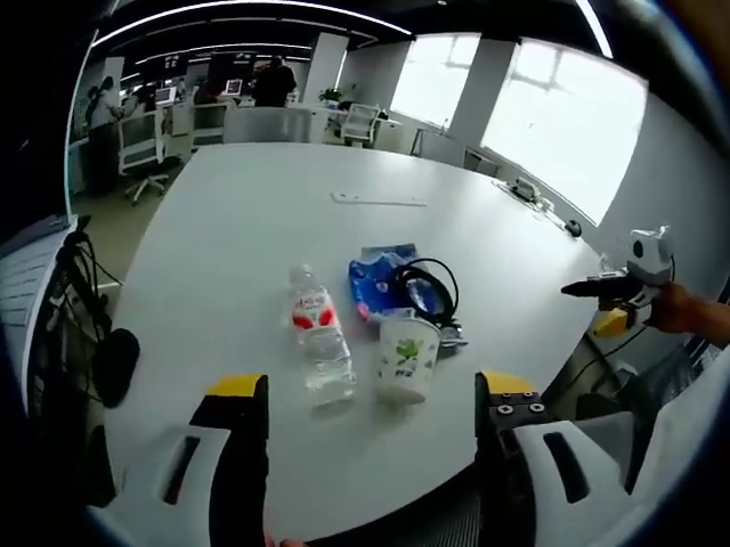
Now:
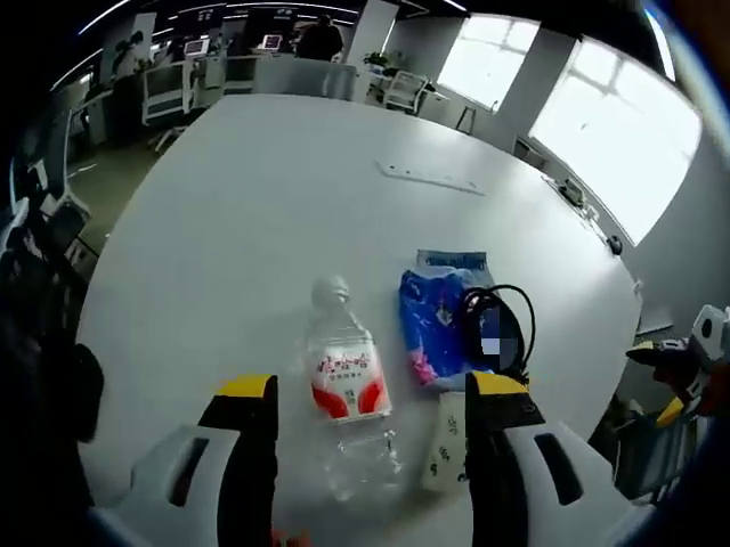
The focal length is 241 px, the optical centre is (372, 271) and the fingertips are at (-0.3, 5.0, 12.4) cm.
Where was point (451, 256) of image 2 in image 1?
[387, 249]
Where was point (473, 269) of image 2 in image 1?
[405, 256]
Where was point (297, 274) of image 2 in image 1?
[277, 270]
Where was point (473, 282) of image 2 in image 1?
[402, 262]
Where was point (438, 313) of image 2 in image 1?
[377, 285]
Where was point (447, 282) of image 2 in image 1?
[380, 262]
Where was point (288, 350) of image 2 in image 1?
[273, 316]
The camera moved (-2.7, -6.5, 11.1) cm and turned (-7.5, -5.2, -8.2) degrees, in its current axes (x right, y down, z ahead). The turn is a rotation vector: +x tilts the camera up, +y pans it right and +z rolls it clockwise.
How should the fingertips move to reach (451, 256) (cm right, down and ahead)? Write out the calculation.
In image 1: (387, 249)
Lens distortion: too large to triangulate
Estimated depth ≈ 28.5 cm
Right of the camera ≈ 9.7 cm
Down from the camera ≈ -1.8 cm
Offset = (right, down, depth) − fingertips = (9.7, -1.8, 28.5) − (-0.3, 5.0, 12.4) = (10.0, -6.8, 16.1) cm
Between the fingers? no
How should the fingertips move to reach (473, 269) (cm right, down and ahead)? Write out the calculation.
In image 1: (405, 256)
Lens distortion: too large to triangulate
Estimated depth ≈ 29.3 cm
Right of the camera ≈ 13.1 cm
Down from the camera ≈ -0.3 cm
Offset = (right, down, depth) − fingertips = (13.1, -0.3, 29.3) − (-0.3, 5.0, 12.4) = (13.4, -5.3, 16.9) cm
Between the fingers? no
